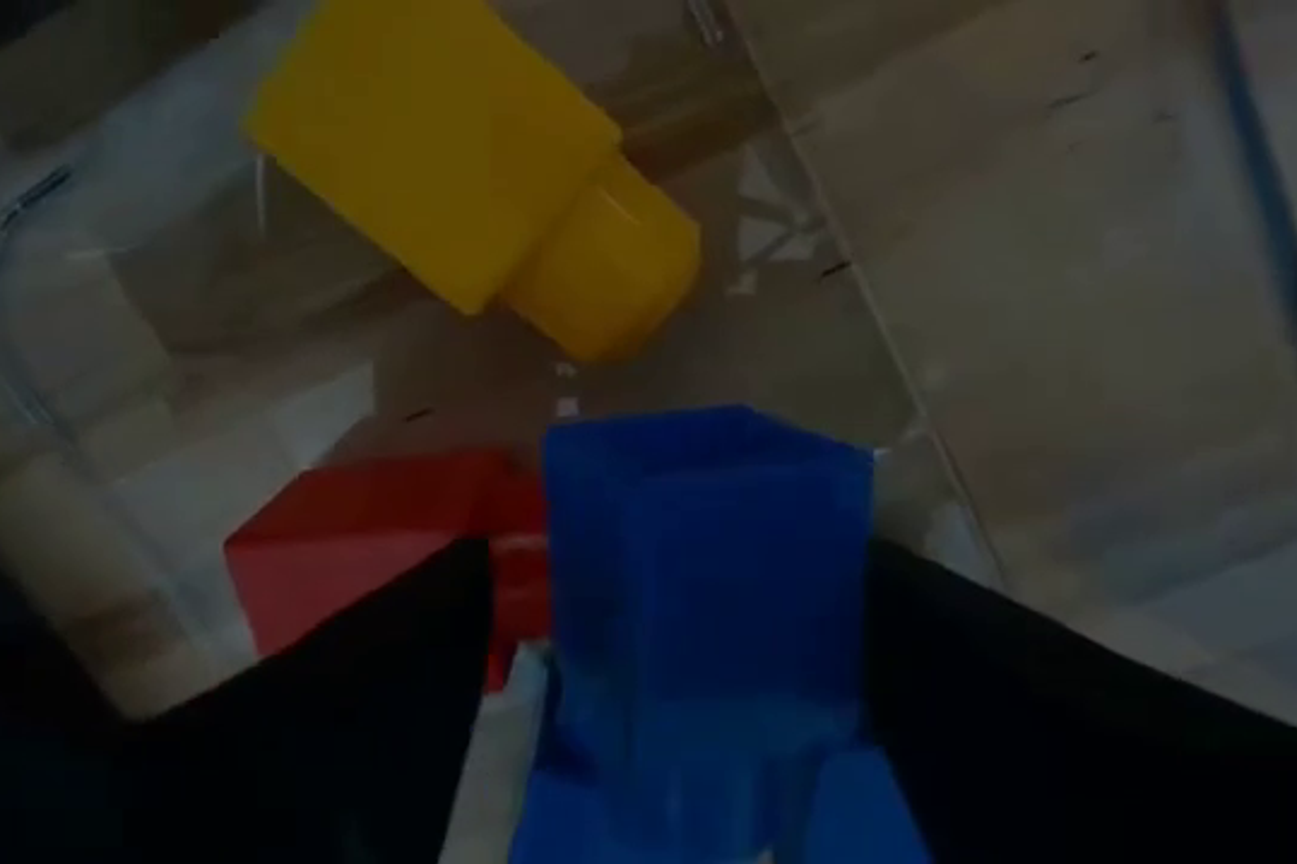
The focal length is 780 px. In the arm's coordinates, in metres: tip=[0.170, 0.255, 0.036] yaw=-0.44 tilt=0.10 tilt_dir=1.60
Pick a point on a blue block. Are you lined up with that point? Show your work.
Blue block: at (713, 578)
Where the gripper would land: (681, 576)
Offset right in the picture ≈ 0.002 m
Offset up in the picture ≈ 0.010 m
Picture right, in the arm's axes = (cos(yaw), sin(yaw)) = (cos(-0.44), sin(-0.44)) = (0.905, -0.426)
Picture up, in the arm's axes = (-sin(yaw), cos(yaw)) = (0.426, 0.905)
Move = offset right × picture right + offset up × picture up = 0.002 × (0.905, -0.426) + 0.010 × (0.426, 0.905) = (0.006, 0.008) m
Goal = tip + move = (0.170, 0.255) + (0.006, 0.008) = (0.176, 0.263) m
Length of the move = √(0.006² + 0.008²) = 0.010 m
Lined up (within 0.02 m)? 0.010 < 0.02, so yes
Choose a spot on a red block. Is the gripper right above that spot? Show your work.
Red block: at (352, 566)
Where the gripper would land: (681, 576)
Offset right in the picture ≈ -0.049 m
Offset up in the picture ≈ -0.001 m
Picture right, in the arm's axes = (cos(yaw), sin(yaw)) = (cos(-0.44), sin(-0.44)) = (0.905, -0.426)
Picture up, in the arm's axes = (-sin(yaw), cos(yaw)) = (0.426, 0.905)
Move = offset right × picture right + offset up × picture up = -0.049 × (0.905, -0.426) + (-0.001) × (0.426, 0.905) = (-0.045, 0.020) m
Goal = tip + move = (0.170, 0.255) + (-0.045, 0.020) = (0.125, 0.275) m
Length of the move = √((-0.045)² + 0.020²) = 0.049 m
Lined up (within 0.02 m)? 0.049 ≥ 0.02, so no
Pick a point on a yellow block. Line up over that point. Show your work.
Yellow block: at (472, 155)
Where the gripper would land: (681, 576)
Offset right in the picture ≈ -0.027 m
Offset up in the picture ≈ 0.056 m
Picture right, in the arm's axes = (cos(yaw), sin(yaw)) = (cos(-0.44), sin(-0.44)) = (0.905, -0.426)
Picture up, in the arm's axes = (-sin(yaw), cos(yaw)) = (0.426, 0.905)
Move = offset right × picture right + offset up × picture up = -0.027 × (0.905, -0.426) + 0.056 × (0.426, 0.905) = (-0.001, 0.062) m
Goal = tip + move = (0.170, 0.255) + (-0.001, 0.062) = (0.169, 0.317) m
Length of the move = √((-0.001)² + 0.062²) = 0.062 m
Lined up to begin with (within 0.02 m)? 0.062 ≥ 0.02, so no
